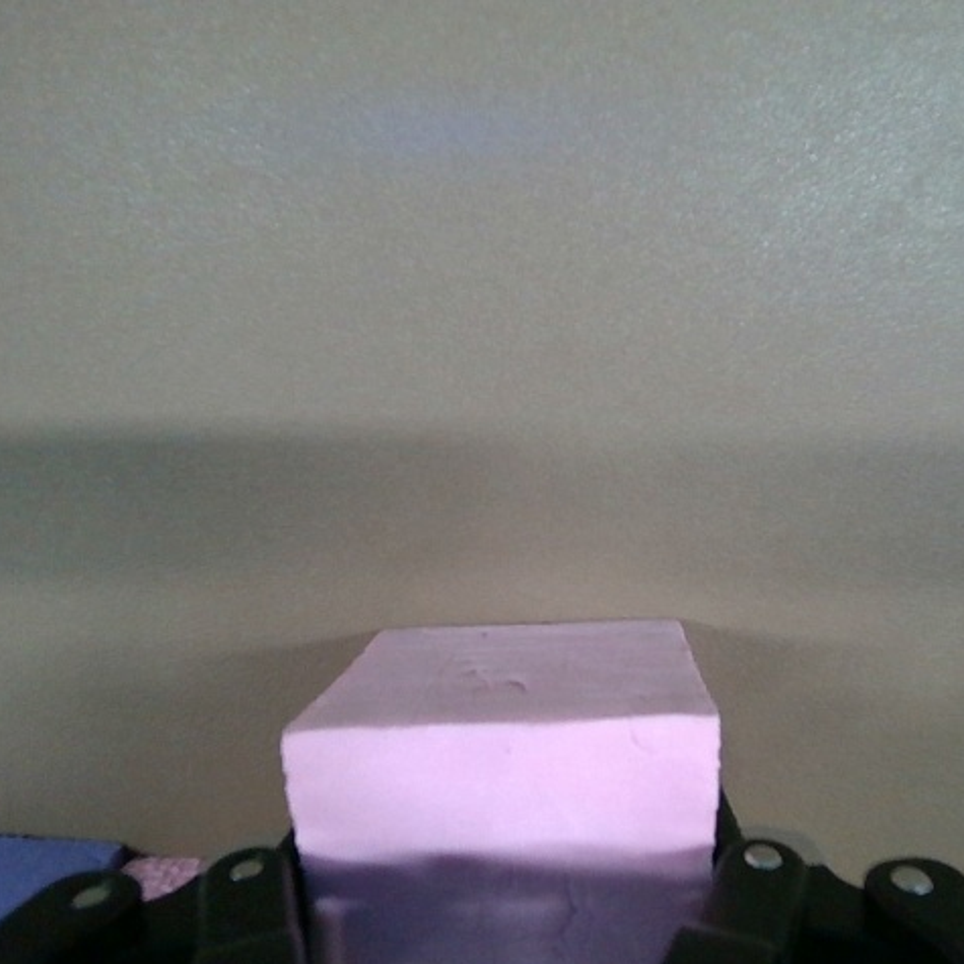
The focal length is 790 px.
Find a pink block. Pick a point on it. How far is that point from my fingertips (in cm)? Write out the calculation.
Where the fingertips would meet: pixel (527, 776), depth ≈ 16.4 cm
Pink block: pixel (504, 786), depth ≈ 11.2 cm
Ahead = object depth − fingertip depth = 11.2 − 16.4 = -5.2 cm
Right of the fingertips ≈ 0.0 cm
Down from the fingertips ≈ -1.7 cm
Total distance = √(ahead² + right² + down²) = √((-5.2)² + 0.0² + (-1.7)²) = 5.5 cm
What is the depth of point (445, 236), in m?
0.15
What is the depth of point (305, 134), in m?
0.15
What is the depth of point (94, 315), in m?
0.15
